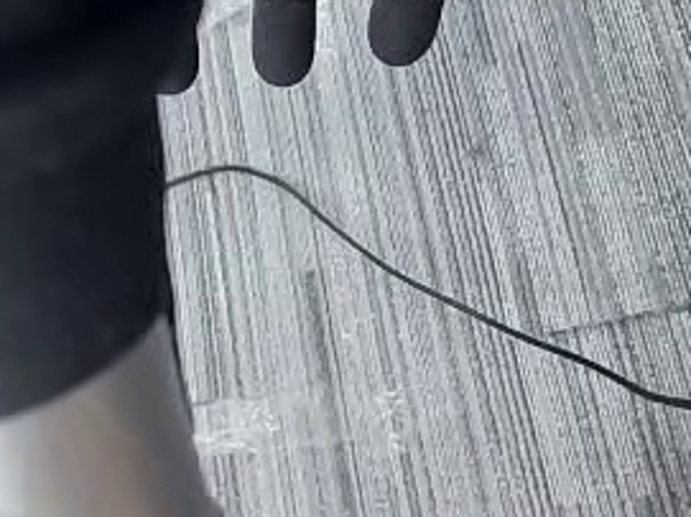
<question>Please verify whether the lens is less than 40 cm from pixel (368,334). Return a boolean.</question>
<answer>false</answer>
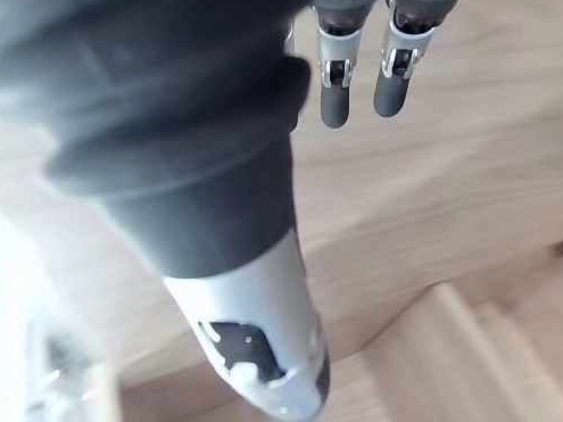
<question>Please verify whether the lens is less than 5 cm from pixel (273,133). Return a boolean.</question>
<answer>false</answer>
